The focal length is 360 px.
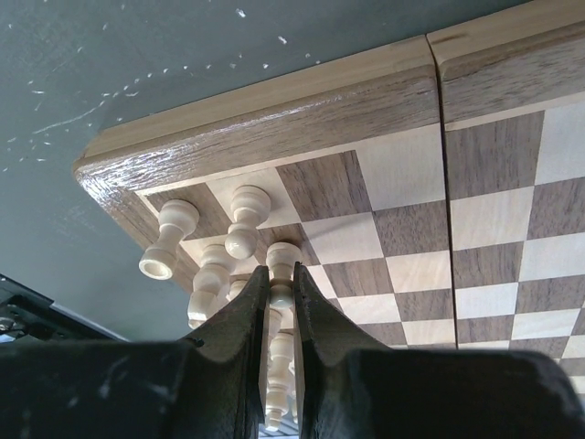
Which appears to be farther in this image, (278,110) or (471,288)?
(471,288)

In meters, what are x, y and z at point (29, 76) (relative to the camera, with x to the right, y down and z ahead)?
(-0.106, -0.059, 0.143)

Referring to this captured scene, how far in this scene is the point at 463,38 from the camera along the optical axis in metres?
0.105

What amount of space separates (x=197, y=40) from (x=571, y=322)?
22.4 cm

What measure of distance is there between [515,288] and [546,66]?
0.366ft

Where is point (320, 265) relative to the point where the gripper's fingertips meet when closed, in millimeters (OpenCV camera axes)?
(17, 1, 23)

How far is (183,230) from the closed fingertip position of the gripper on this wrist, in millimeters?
44

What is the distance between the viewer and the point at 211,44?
126mm

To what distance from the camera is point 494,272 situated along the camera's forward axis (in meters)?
0.162

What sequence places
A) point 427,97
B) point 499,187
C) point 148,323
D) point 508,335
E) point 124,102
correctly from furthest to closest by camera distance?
point 148,323
point 508,335
point 124,102
point 499,187
point 427,97

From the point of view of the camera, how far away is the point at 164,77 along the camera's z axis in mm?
137

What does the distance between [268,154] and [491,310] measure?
145 mm

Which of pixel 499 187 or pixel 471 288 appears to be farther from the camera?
pixel 471 288

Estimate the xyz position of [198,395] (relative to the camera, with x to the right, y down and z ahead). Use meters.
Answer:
(-0.010, 0.018, 0.038)

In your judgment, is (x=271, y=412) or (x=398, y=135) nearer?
(x=398, y=135)

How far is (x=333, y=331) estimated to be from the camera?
8.0 centimetres

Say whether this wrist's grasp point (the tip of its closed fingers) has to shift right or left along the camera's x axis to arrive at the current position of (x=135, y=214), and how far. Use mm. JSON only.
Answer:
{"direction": "left", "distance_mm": 67}

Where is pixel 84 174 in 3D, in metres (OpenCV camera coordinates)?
(-0.085, -0.020, 0.145)

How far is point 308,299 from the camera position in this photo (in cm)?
10.2

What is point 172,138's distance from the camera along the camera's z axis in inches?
5.08

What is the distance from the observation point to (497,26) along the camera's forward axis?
103 mm

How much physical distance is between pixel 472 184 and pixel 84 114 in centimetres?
16.0

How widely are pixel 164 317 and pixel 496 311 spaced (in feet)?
0.785

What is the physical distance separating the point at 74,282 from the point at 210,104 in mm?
204

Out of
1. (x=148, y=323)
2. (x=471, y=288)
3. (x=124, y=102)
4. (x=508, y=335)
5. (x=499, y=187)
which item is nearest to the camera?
(x=499, y=187)

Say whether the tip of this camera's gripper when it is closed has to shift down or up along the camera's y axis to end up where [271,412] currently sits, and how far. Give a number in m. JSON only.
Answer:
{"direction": "down", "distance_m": 0.089}

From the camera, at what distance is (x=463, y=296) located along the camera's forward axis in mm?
178
